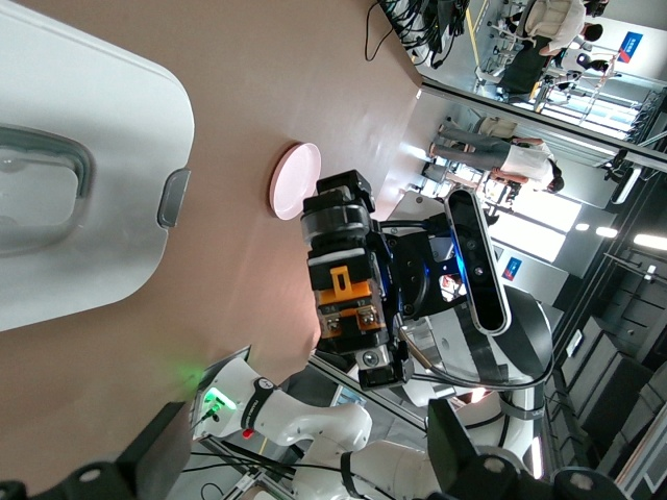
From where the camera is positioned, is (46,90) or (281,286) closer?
(46,90)

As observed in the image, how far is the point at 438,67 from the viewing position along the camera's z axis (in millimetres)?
1411

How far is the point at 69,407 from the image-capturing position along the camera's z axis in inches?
24.65

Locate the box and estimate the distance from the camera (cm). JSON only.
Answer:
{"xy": [74, 230], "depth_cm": 34.1}

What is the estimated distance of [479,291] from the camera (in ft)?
1.027

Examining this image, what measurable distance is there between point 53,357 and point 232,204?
1.243ft

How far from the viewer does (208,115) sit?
0.625 metres

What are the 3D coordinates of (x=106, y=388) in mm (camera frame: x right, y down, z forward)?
(-391, 228, 682)

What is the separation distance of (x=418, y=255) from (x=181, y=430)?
24.7 centimetres

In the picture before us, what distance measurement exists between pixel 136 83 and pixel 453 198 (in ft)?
0.900

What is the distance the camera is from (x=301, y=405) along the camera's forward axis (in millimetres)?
948

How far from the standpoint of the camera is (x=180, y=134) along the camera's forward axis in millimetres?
389

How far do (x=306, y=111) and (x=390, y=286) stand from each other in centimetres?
66.0

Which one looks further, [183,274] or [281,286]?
[281,286]

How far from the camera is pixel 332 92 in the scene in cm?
92.7

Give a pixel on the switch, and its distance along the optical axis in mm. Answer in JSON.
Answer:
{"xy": [345, 299], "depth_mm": 222}

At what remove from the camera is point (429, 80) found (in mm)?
1422

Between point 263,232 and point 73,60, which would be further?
point 263,232

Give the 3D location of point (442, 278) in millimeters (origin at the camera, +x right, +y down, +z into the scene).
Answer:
(91, 21, 350)
